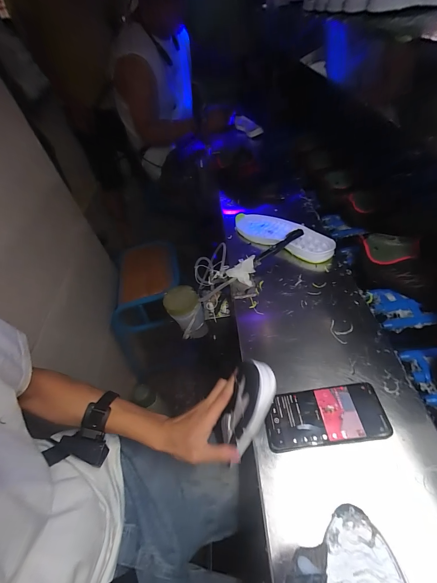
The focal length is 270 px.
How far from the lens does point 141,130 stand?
125.9 centimetres

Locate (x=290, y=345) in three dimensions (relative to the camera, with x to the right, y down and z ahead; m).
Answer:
(0.124, 0.093, 0.465)

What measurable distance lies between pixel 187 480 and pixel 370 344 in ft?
1.248

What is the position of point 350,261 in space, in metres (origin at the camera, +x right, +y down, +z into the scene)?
(0.302, -0.068, 0.625)

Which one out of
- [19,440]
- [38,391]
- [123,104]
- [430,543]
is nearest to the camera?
[430,543]

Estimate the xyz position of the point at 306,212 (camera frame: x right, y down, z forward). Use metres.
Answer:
(0.236, -0.211, 0.729)

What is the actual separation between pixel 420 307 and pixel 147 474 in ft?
1.895

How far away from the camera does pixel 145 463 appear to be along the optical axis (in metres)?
0.465

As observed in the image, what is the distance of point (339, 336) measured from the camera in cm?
46.6

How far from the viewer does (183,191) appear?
147.7 cm

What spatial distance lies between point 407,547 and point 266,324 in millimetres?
320

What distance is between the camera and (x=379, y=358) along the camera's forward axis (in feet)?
1.410

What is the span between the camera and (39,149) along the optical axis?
800 mm

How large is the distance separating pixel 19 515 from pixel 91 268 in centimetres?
79.0

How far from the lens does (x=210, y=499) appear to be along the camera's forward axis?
46.9 centimetres

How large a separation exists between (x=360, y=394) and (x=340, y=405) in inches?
1.36

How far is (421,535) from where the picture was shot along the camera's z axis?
0.295 m

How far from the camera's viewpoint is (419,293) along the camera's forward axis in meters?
0.518

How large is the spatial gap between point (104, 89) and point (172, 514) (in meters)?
1.487

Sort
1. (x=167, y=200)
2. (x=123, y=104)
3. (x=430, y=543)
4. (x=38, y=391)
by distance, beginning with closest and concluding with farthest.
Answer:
(x=430, y=543), (x=38, y=391), (x=123, y=104), (x=167, y=200)

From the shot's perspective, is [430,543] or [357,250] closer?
[430,543]

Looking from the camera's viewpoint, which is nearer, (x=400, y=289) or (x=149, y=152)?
(x=400, y=289)

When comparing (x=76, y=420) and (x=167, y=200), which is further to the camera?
(x=167, y=200)
